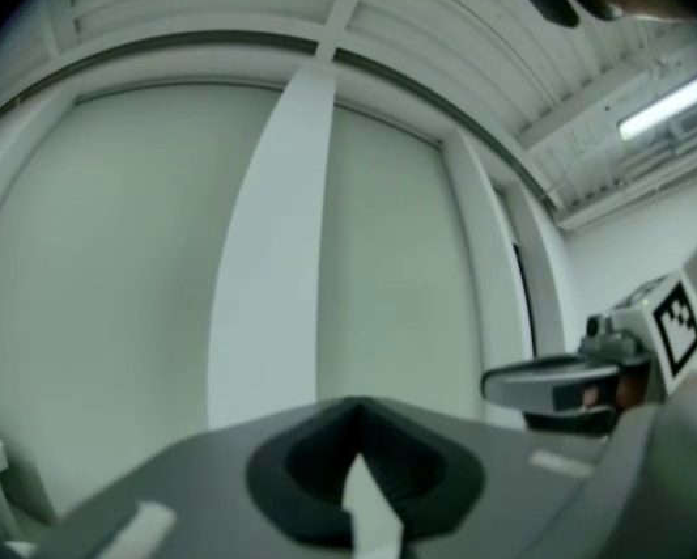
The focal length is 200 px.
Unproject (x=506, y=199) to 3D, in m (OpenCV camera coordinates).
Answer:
(1.387, -0.745, 1.419)

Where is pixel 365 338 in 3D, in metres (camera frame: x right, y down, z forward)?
(0.052, 0.180, 0.581)

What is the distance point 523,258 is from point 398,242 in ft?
4.238

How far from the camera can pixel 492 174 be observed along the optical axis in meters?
1.337

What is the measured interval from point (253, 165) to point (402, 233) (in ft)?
1.860

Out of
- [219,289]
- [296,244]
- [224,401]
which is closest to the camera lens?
[224,401]

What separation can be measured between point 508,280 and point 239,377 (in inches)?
38.74

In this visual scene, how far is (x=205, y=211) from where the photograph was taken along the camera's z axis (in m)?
0.507

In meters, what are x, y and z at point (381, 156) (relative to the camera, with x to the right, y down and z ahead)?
(0.155, -0.607, 0.892)

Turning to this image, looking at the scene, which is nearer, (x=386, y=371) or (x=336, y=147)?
(x=386, y=371)

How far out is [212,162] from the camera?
1.835ft

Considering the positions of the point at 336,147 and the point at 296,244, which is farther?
the point at 336,147

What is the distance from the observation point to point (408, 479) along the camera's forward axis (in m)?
0.054

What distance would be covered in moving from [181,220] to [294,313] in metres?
0.460

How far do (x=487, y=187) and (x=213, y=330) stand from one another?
125.2 cm

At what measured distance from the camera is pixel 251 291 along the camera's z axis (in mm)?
361

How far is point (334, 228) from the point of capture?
2.187 ft

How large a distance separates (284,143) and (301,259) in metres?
0.375

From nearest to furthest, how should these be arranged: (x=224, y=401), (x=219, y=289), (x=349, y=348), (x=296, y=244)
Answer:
(x=224, y=401) → (x=219, y=289) → (x=296, y=244) → (x=349, y=348)

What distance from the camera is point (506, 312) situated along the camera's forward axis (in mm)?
687

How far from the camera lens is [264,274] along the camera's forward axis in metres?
0.382

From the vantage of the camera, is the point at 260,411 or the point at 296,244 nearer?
the point at 260,411

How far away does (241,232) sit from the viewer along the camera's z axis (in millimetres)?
389
